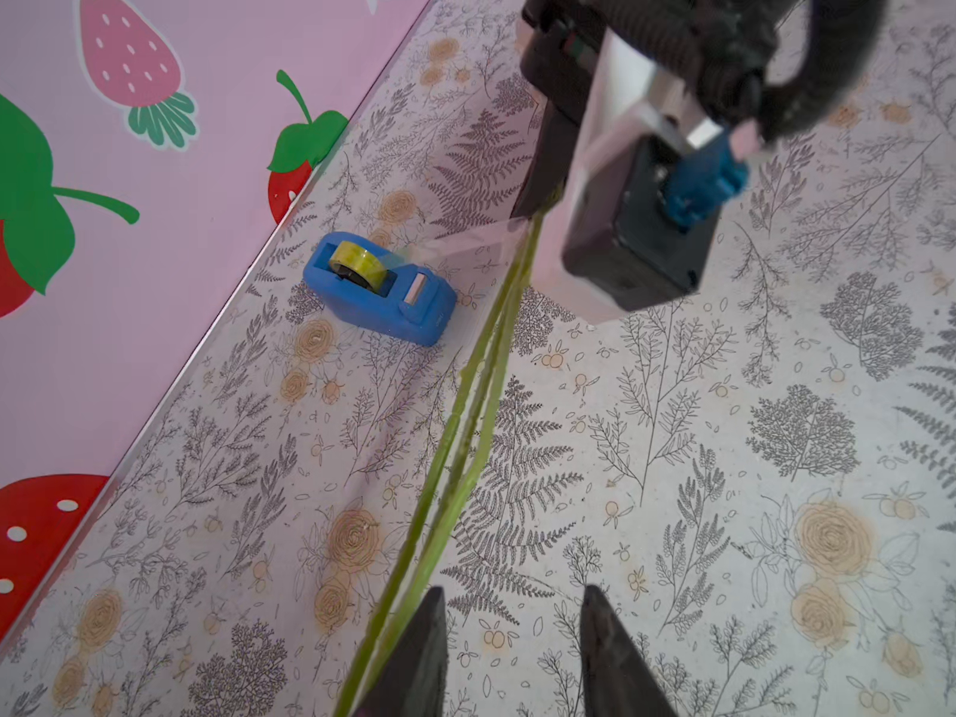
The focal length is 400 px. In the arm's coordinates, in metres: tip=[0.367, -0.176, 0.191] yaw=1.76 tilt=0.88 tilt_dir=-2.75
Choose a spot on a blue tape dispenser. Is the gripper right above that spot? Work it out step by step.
Blue tape dispenser: pixel (387, 297)
Spot straight below the gripper: (588, 566)
Error right in the image ≈ -0.137 m
Error up in the image ≈ 0.179 m
Image right, in the arm's axes = (cos(yaw), sin(yaw)) = (cos(1.76), sin(1.76)) = (-0.188, 0.982)
Image up, in the arm's axes = (-sin(yaw), cos(yaw)) = (-0.982, -0.188)
Move = error right × image right + error up × image up = -0.137 × (-0.188, 0.982) + 0.179 × (-0.982, -0.188) = (-0.150, -0.168) m
New position = tip + move = (0.367, -0.176) + (-0.150, -0.168) = (0.217, -0.344) m
Distance to move = √((-0.150)² + (-0.168)²) = 0.225 m
Lined up (within 0.02 m)? 0.225 ≥ 0.02, so no
